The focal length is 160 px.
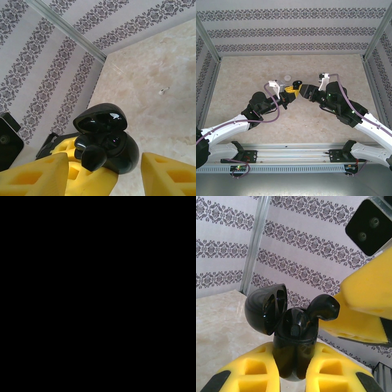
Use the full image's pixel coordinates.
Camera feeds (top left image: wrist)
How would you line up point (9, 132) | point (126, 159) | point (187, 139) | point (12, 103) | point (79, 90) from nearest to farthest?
point (126, 159) < point (9, 132) < point (187, 139) < point (12, 103) < point (79, 90)

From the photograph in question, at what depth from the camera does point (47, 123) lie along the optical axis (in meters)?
0.75

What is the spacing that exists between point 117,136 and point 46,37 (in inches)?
30.54

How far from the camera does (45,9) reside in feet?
2.48

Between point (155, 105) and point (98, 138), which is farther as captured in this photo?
point (155, 105)

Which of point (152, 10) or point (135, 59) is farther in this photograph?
point (135, 59)

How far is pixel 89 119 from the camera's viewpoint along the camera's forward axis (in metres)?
0.12

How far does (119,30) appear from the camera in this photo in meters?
0.74

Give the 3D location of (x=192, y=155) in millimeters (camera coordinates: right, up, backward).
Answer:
(213, -130, -352)

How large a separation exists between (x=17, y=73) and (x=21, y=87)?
0.197 feet

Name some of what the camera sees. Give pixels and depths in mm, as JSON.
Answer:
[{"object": "white earbud", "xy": [161, 92], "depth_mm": 491}, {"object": "beige marble table", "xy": [177, 118], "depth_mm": 420}]

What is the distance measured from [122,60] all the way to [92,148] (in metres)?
0.70

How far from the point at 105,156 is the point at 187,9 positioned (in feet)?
2.07

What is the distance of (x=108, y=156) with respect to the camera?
110 mm

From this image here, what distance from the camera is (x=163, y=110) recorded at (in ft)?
1.52

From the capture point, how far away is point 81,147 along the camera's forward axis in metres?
0.12

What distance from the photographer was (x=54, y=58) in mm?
792

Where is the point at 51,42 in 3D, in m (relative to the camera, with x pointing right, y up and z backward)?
(-0.224, 0.268, -0.787)
